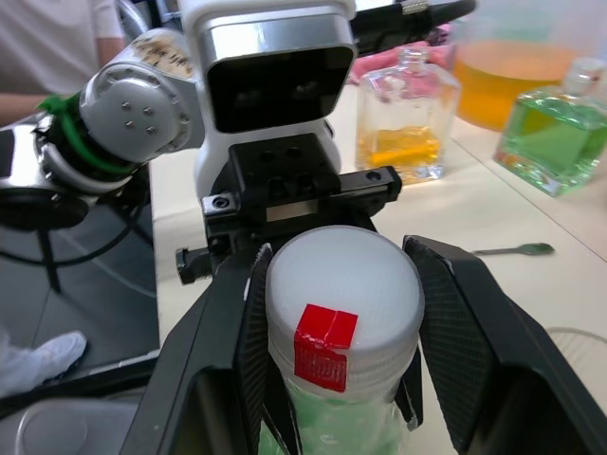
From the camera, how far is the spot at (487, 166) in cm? 45.9 centimetres
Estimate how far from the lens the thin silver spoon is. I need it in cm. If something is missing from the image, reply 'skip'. 35.3 centimetres
